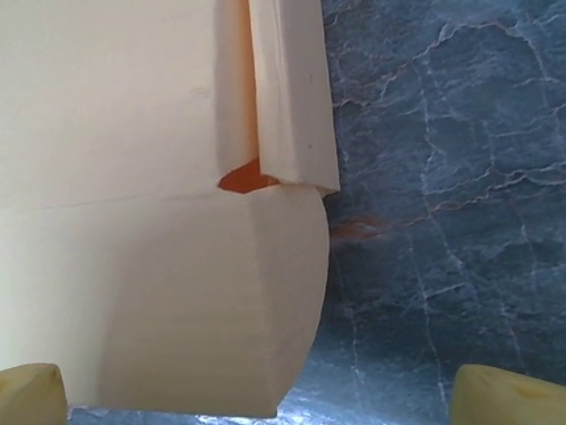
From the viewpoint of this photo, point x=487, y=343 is 0.12 metres away.
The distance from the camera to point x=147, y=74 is 0.10 metres.
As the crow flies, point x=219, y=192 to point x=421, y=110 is 0.06 metres.
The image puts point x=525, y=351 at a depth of 0.12 metres.
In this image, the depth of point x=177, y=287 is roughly 0.09 metres.
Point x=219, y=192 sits 0.09 metres from the camera.
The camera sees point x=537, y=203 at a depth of 0.11 metres.
